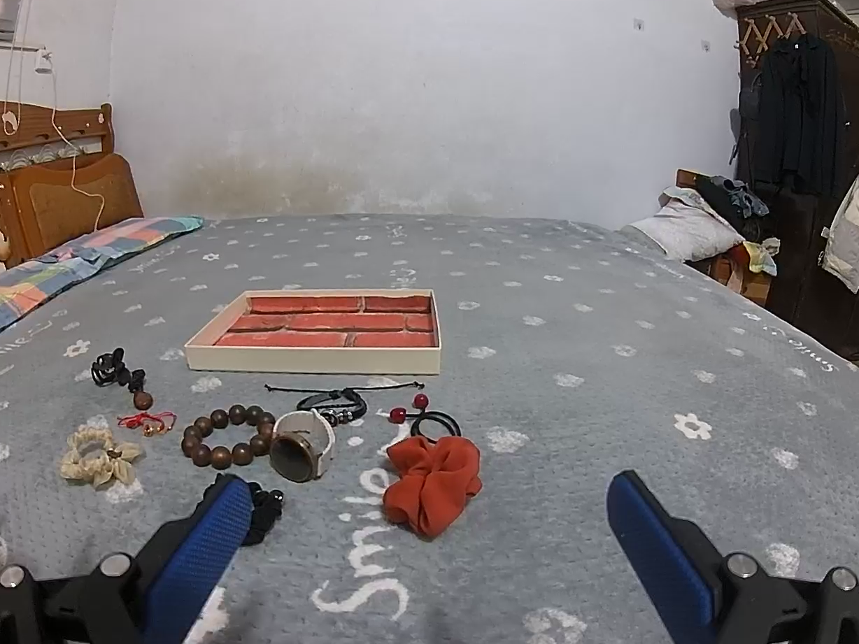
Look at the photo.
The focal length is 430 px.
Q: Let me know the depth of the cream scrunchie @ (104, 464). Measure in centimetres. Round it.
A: Around 29 centimetres.
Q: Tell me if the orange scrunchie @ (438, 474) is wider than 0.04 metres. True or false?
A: True.
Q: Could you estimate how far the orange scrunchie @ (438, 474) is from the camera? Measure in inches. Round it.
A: Around 11 inches.
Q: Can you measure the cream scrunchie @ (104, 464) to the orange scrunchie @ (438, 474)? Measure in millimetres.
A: Around 290 millimetres.
